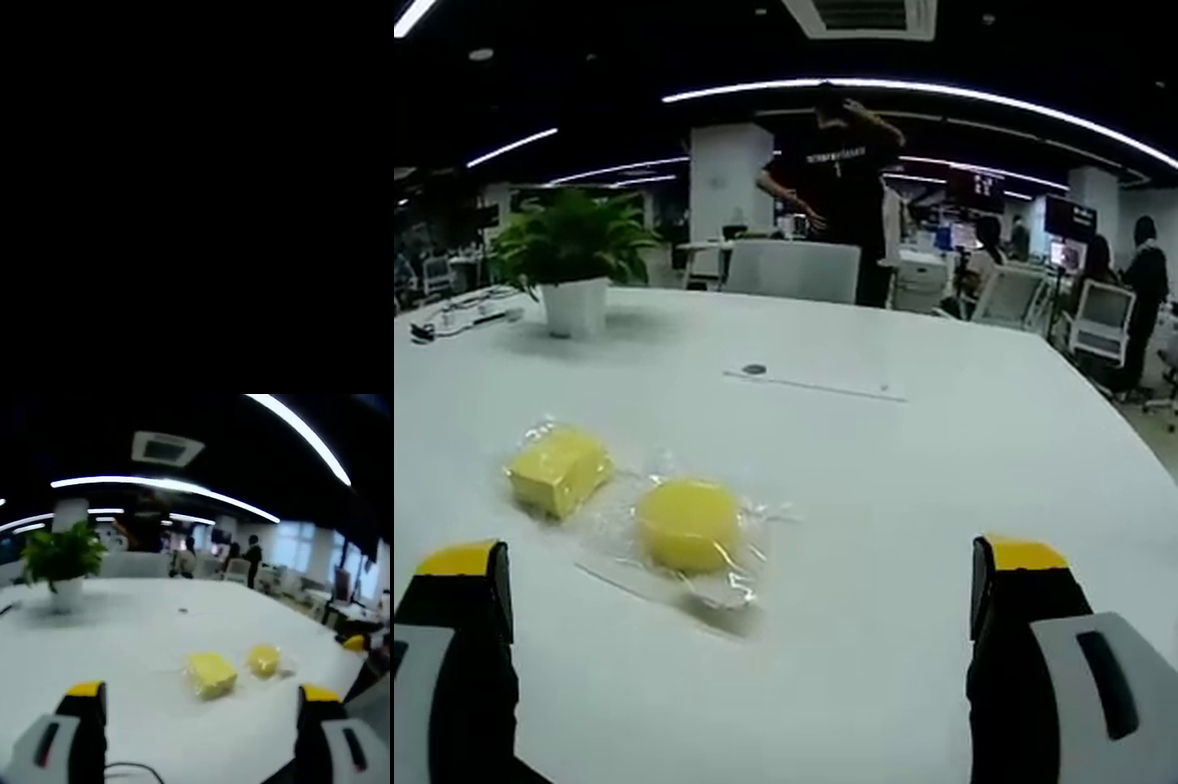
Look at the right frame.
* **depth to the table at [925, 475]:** 15.3 in
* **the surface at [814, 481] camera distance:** 14.9 in
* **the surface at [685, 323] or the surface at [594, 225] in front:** The surface at [594, 225]
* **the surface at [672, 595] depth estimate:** 9.7 in
